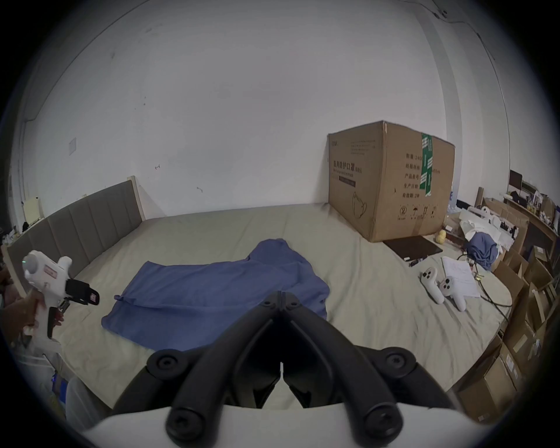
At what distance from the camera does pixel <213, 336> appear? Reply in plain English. Roughly 29.7 centimetres from the viewpoint.
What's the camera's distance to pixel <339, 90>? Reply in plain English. Roughly 85.0 centimetres from the viewpoint.
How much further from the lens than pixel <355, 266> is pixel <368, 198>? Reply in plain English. It's 13.7 centimetres farther away.
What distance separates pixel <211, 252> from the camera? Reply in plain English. The camera is 62.2 centimetres from pixel <211, 252>.
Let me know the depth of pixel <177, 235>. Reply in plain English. Estimated at 78.1 centimetres.
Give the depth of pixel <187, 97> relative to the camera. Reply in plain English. Somewhere near 80.9 centimetres.
